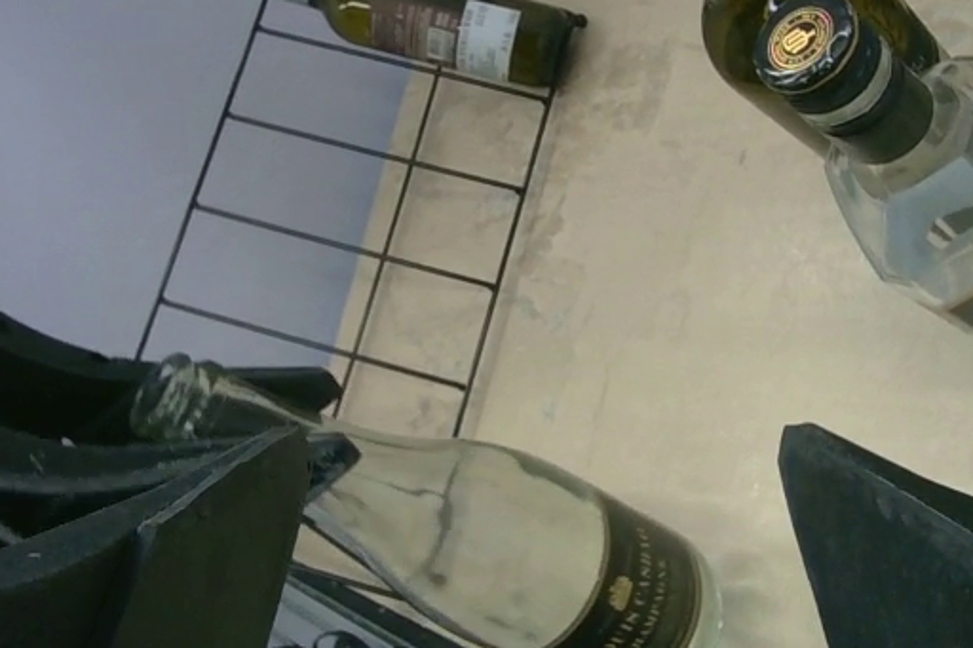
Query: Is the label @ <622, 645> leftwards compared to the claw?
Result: no
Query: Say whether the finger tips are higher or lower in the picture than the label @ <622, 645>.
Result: The finger tips are higher in the picture.
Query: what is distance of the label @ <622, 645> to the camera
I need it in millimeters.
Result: Depth: 356 mm.
